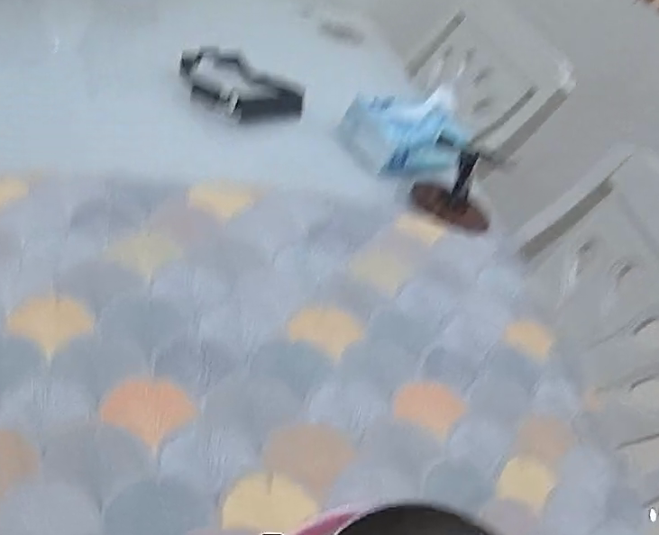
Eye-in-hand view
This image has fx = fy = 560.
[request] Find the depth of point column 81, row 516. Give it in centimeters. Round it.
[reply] From the lens, point column 81, row 516 is about 25 cm away.
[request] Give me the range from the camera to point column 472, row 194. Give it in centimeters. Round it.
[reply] Along the camera's viewing axis, point column 472, row 194 is 65 cm out.
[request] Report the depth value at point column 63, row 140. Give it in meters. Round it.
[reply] Relative to the camera, point column 63, row 140 sits at a depth of 0.49 m.
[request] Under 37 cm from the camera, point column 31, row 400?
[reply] Yes.
